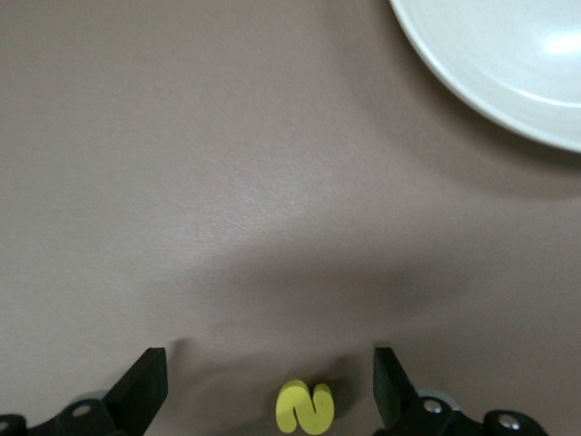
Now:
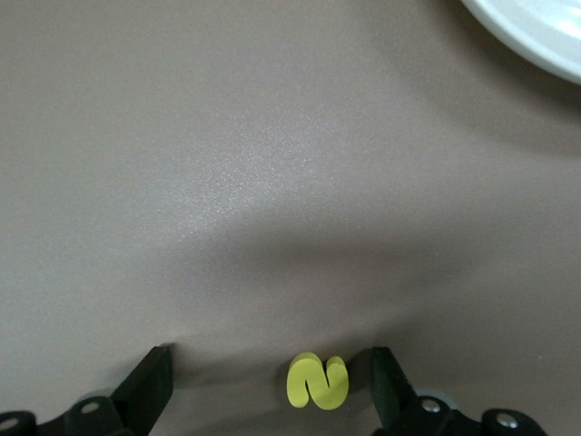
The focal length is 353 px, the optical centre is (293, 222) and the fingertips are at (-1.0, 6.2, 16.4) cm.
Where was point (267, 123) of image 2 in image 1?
[259, 169]
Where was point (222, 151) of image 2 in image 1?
[219, 194]
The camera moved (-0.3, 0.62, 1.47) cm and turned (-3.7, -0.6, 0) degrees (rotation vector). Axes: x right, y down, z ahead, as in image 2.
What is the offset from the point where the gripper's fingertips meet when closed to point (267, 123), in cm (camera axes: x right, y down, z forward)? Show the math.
Same point in image 1: (259, 169)
Lens distortion: small, but the parallax is too slight for a reliable depth
Depth ≈ 14.4 cm
Right of the camera = (x − centre x) × depth ÷ focal length = (267 − 293) × 14.4 ÷ 353 = -1.1 cm
Down from the camera = (y − centre y) × depth ÷ focal length = (123 − 222) × 14.4 ÷ 353 = -4.0 cm
From the fingertips = (right, down, depth) − fingertips = (-1.1, -4.0, 14.4) − (-1.0, 6.2, 16.4) = (-0.1, -10.2, -2.0) cm
Between the fingers? no
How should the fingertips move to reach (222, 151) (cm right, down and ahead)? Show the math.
Same point in image 1: (219, 194)
Lens distortion: small
Corrected for the turn = (219, 194) rotated by (3.7, 0.6, 0) degrees = (222, 171)
Shift in y = 171 − 151 = 20 px
Pixels from centre = 171 − 222 = -51 px
Depth = (focal length × move down − pixels from centre × move ahead) ÷ shift = (353 × 0.62 − (-51) × 1.47) ÷ 20 = (218.86 − (-74.97)) ÷ 20 = 293.83 ÷ 20 = 14.7 cm
Right of the camera = (x − centre x) × depth ÷ focal length = (222 − 293) × 14.7 ÷ 353 = -3.0 cm
Down from the camera = (y − centre y) × depth ÷ focal length = (151 − 222) × 14.7 ÷ 353 = -3.0 cm
From the fingertips = (right, down, depth) − fingertips = (-3.0, -3.0, 14.7) − (-1.0, 6.2, 16.4) = (-2.0, -9.2, -1.7) cm
Between the fingers? no
